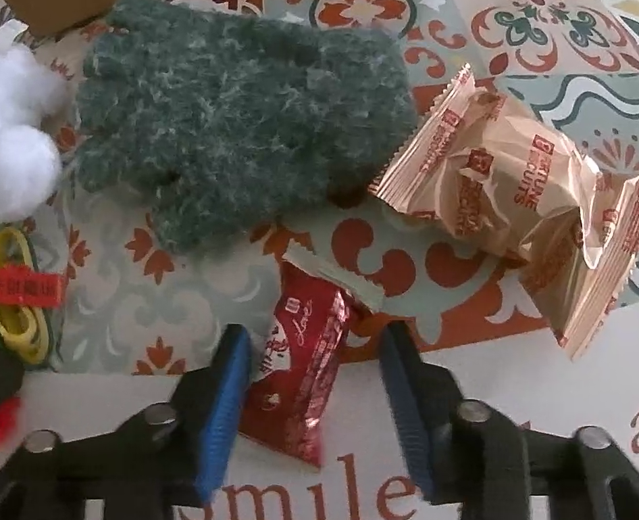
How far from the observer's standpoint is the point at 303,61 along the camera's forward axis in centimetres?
13.5

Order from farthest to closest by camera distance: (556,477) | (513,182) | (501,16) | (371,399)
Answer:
(501,16) > (371,399) > (513,182) > (556,477)

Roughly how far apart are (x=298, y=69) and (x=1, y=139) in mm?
113

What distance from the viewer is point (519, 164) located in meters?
0.102

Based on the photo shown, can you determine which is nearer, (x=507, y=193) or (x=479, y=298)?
(x=507, y=193)

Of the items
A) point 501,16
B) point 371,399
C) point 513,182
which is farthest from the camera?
point 501,16

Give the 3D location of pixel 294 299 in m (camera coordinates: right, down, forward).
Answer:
(-0.007, 0.011, 0.119)

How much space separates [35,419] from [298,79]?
0.173 meters

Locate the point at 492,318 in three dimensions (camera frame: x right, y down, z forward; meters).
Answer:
(0.056, 0.020, 0.127)

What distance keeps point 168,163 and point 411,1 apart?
13.6cm

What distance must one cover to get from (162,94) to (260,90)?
35 millimetres

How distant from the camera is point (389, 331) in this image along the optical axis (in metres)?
0.116

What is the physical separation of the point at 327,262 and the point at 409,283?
0.028 metres

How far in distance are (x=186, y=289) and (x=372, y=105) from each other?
0.294ft

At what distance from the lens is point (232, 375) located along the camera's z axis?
0.331 ft

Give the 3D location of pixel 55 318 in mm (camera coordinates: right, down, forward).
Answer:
(-110, 27, 148)

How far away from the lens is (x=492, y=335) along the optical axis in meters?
0.126

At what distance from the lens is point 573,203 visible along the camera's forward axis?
0.096m

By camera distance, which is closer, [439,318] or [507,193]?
[507,193]

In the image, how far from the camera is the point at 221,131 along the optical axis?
0.129 meters

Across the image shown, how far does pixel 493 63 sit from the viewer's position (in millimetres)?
152

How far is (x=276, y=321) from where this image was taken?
11.8 cm

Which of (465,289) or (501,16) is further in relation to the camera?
(501,16)
